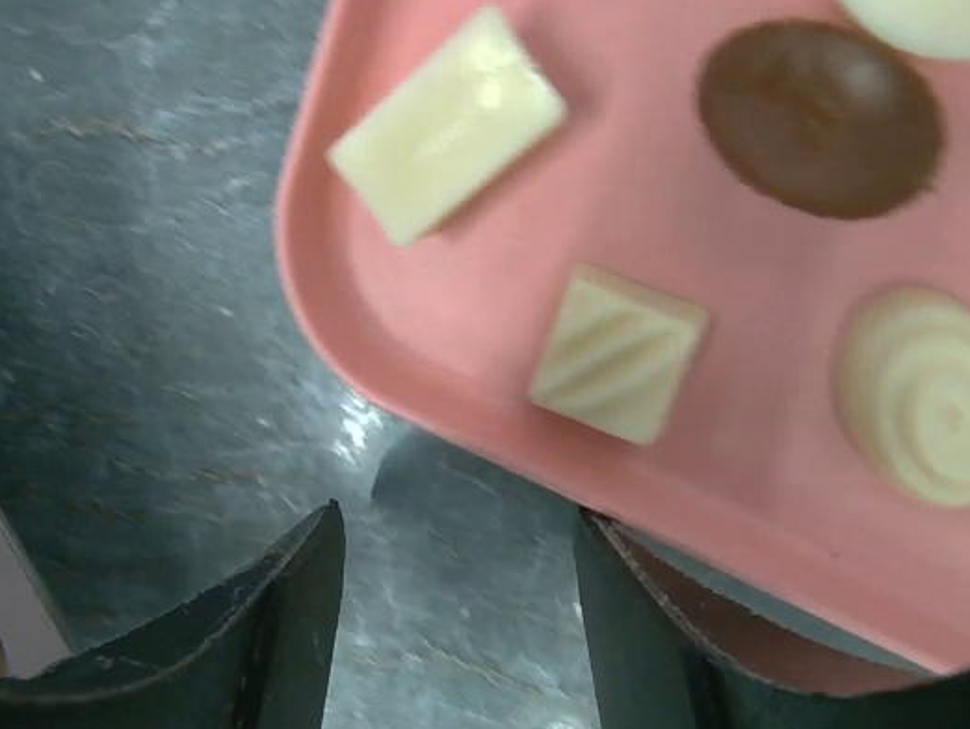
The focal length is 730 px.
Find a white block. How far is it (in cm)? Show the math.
Pixel: (465, 116)
Endpoints: (360, 197), (529, 58)
Size in pixels = √((529 − 360)² + (197 − 58)²) = 219 px
True size ≈ 3.6 cm
Distance = focal length × true size / size in pixels = 730 × 3.6 / 219 = 12.0 cm
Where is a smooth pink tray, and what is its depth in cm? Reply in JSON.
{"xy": [755, 484], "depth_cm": 13.6}
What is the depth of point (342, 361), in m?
0.142
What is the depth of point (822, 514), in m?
0.134
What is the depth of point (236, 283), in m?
0.156
